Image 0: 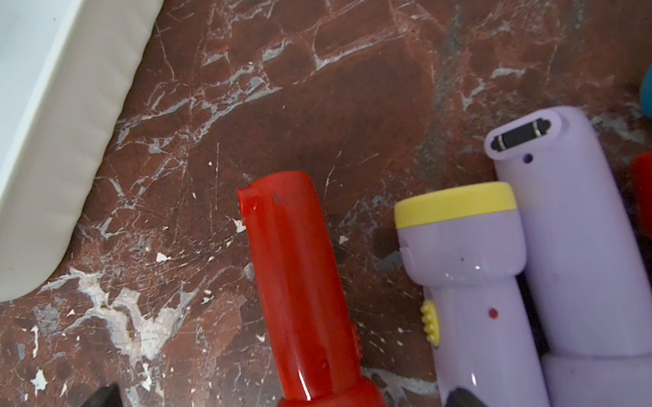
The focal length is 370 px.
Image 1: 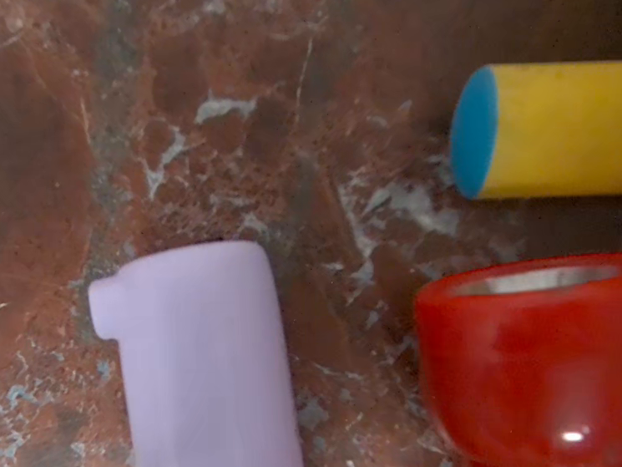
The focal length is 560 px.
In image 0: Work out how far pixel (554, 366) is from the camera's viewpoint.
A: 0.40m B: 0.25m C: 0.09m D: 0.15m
D: 0.15m
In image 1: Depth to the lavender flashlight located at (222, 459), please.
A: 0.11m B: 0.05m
A: 0.11m
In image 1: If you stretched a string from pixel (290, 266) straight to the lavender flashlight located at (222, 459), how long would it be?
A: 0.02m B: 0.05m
B: 0.05m
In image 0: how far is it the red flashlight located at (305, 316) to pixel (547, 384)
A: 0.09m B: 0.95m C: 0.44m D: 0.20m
A: 0.09m
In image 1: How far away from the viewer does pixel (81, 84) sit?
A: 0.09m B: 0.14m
B: 0.14m
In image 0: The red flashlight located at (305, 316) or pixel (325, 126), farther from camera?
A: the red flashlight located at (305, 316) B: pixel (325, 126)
B: pixel (325, 126)
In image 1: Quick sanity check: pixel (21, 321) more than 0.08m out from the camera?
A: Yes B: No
A: Yes
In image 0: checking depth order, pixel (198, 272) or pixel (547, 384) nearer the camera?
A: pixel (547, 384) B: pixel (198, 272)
A: pixel (547, 384)
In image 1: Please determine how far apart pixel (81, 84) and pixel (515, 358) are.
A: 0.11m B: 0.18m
A: 0.11m
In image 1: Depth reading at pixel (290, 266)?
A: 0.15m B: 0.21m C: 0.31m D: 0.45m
A: 0.15m
